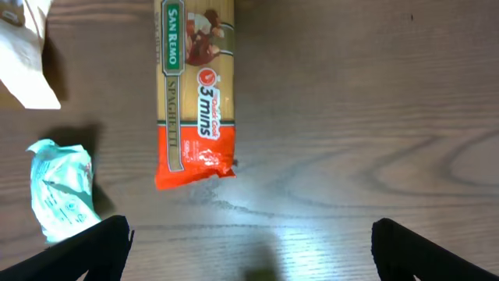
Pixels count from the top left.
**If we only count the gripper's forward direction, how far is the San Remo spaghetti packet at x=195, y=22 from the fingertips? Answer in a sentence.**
The forward distance from the fingertips along the approach axis to the San Remo spaghetti packet at x=195, y=22 is 21.6 centimeters.

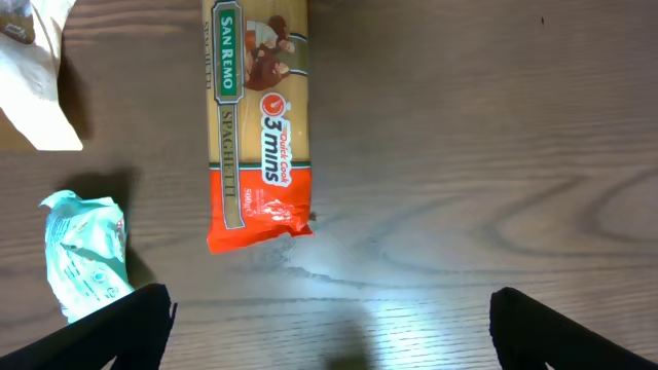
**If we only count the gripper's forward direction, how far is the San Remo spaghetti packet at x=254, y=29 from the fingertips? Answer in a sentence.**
The forward distance from the fingertips along the approach axis to the San Remo spaghetti packet at x=254, y=29 is 21.7 centimeters.

